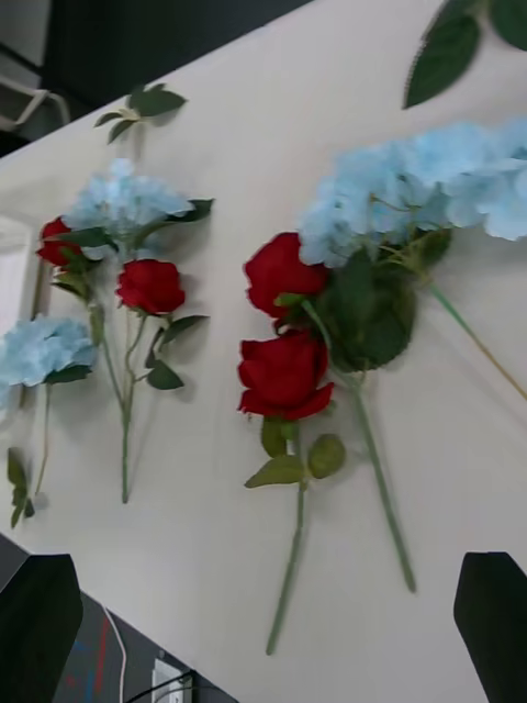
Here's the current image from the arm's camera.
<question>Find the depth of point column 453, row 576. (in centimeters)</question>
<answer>32.0 cm</answer>
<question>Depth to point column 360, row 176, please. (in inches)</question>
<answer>12.3 in</answer>
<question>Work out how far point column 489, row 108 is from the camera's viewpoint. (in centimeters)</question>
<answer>33.9 cm</answer>
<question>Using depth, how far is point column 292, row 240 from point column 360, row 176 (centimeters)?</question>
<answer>7.9 cm</answer>
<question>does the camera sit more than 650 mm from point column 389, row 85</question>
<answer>no</answer>
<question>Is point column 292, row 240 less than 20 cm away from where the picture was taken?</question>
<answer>no</answer>
